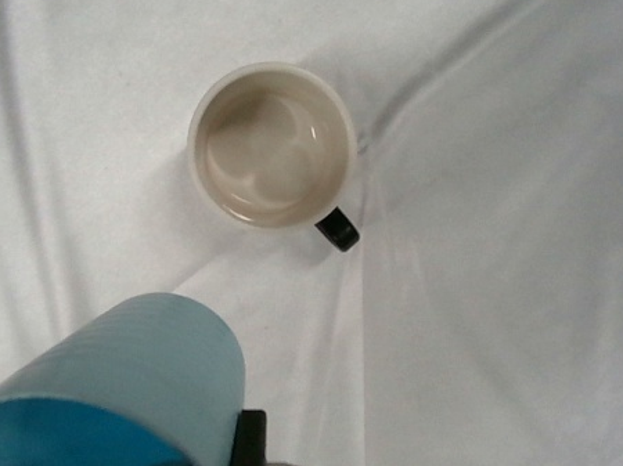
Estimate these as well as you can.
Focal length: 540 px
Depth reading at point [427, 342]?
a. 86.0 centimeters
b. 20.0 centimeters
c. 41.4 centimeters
c

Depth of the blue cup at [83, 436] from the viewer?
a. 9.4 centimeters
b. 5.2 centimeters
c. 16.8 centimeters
c

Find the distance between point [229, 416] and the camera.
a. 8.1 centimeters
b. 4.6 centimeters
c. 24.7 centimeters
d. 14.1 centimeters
d

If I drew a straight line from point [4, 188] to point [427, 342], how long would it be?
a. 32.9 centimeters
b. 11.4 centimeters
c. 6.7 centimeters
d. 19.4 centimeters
a

